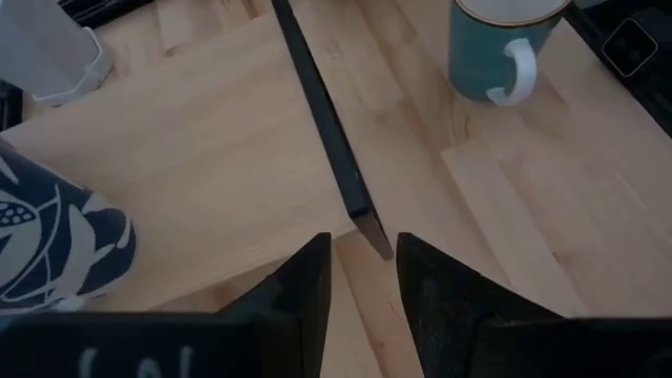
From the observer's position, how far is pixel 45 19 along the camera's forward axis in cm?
42.3

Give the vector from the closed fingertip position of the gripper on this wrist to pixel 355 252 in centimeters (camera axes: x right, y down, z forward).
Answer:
(0.7, 4.1, 23.3)

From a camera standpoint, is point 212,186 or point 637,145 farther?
point 637,145

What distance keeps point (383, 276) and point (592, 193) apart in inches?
8.32

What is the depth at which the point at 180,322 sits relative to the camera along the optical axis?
0.035m

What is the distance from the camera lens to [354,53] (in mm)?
425

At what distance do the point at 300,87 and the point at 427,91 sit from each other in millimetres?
197

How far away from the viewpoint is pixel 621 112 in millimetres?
335

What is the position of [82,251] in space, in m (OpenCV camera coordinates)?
(-0.138, 0.032, 0.181)

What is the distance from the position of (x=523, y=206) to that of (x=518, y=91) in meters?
0.110

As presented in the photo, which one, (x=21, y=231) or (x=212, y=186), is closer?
(x=21, y=231)

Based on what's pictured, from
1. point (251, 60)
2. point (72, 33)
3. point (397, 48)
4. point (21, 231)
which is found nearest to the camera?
point (21, 231)

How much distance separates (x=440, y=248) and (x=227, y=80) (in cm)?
24.1

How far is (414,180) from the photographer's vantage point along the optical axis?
1.166 feet

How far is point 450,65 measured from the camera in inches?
14.35

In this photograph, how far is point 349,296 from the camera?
329mm

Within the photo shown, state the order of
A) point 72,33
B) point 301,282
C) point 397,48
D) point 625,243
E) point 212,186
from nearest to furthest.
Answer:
point 301,282 → point 212,186 → point 625,243 → point 397,48 → point 72,33

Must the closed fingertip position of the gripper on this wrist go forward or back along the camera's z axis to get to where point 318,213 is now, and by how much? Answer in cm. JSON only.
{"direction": "forward", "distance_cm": 9.8}

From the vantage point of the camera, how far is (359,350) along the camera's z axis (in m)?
0.312

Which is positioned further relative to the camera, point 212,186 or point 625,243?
point 625,243

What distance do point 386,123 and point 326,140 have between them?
211mm

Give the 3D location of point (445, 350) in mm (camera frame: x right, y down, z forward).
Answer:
(23, 33, 72)

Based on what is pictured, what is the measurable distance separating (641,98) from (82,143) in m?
0.511

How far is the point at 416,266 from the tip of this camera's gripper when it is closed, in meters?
0.025

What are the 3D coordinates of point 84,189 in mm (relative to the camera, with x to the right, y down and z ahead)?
(-149, -2, 198)

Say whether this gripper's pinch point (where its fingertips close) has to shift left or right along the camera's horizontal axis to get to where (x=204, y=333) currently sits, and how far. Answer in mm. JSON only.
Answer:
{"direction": "left", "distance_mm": 24}

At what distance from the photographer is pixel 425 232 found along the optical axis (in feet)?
1.100
